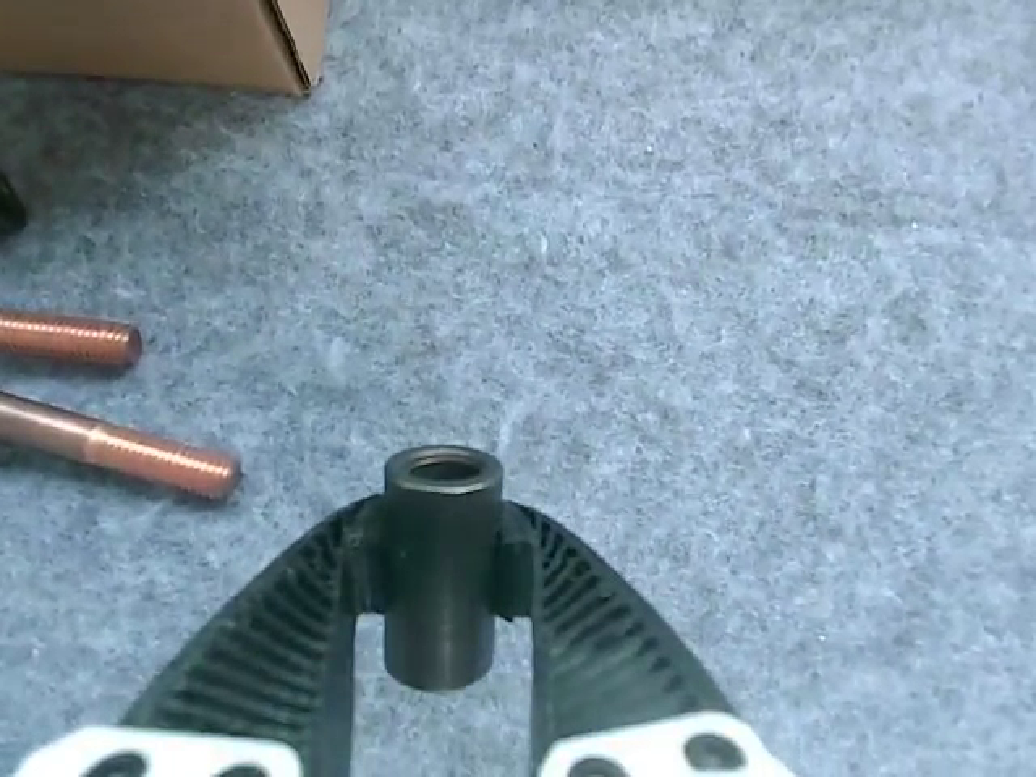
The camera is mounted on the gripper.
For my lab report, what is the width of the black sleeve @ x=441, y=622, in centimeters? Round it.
2 cm
